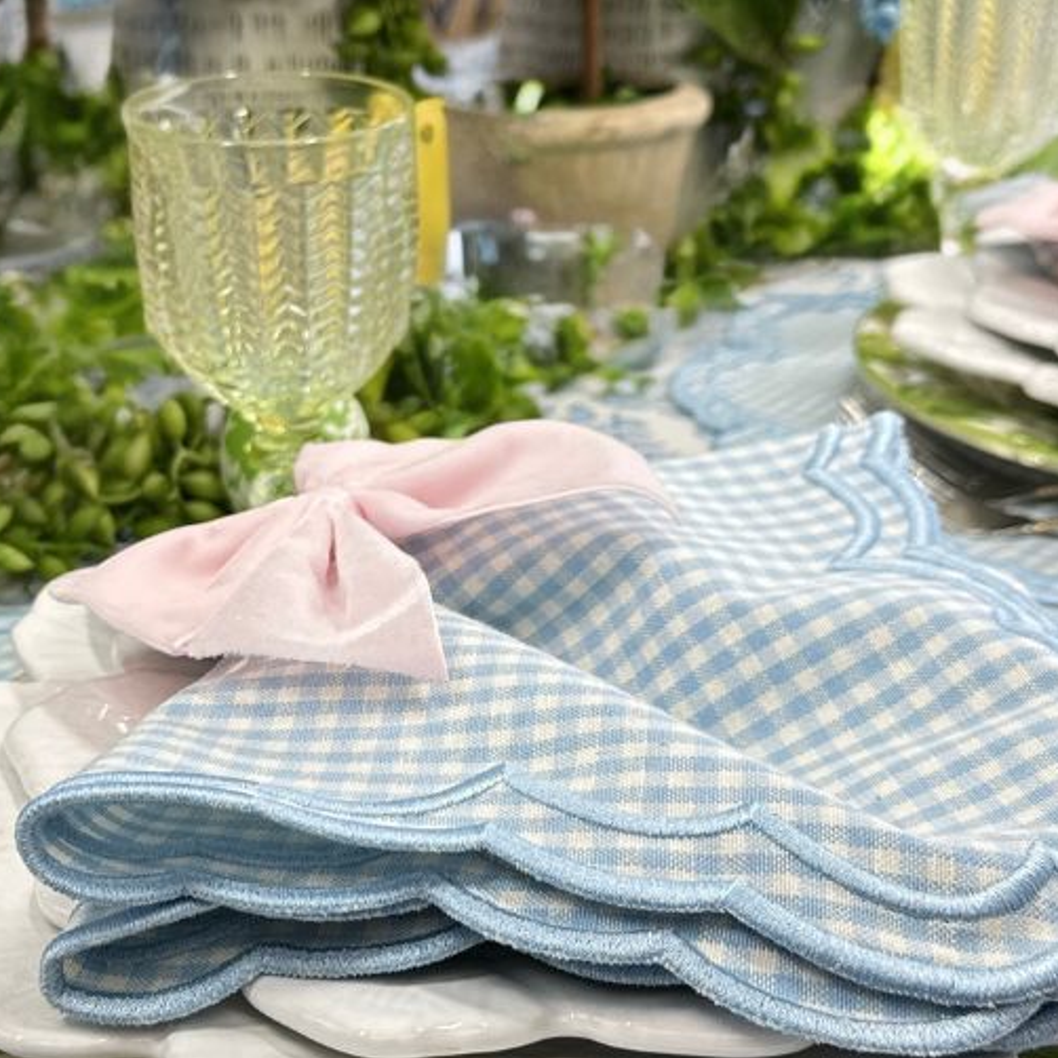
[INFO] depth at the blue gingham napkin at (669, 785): 23 in
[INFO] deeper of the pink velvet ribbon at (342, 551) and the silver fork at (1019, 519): The silver fork
